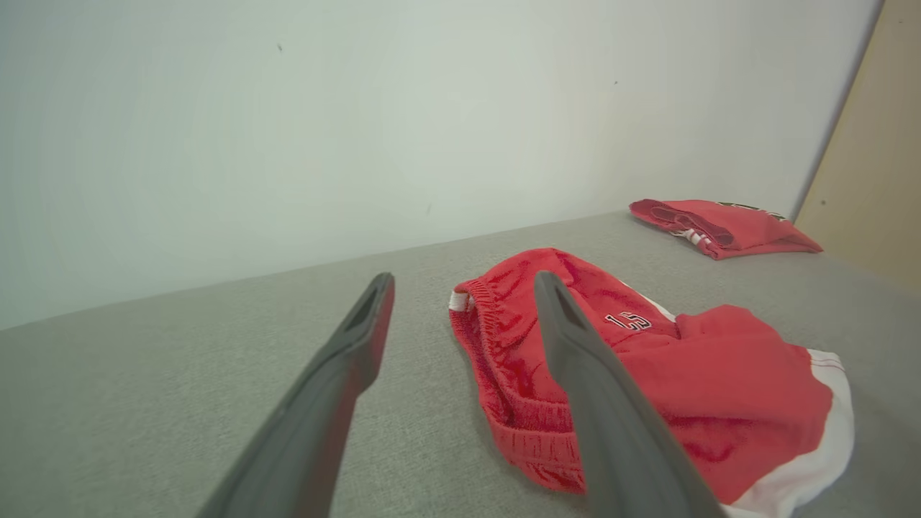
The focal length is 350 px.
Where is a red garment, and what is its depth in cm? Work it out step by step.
Position in the image: (730, 229)
Endpoints: (651, 223), (814, 242)
Span in the image = sqrt((814 - 651)^2 + (242 - 223)^2) = 164 px
Real span: about 21.8 cm
Distance = focal length * real span / span in the image = 350 * 21.8 / 164 = 46.5 cm
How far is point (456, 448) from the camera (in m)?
0.211
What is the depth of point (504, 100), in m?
0.588
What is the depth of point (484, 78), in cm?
56.1
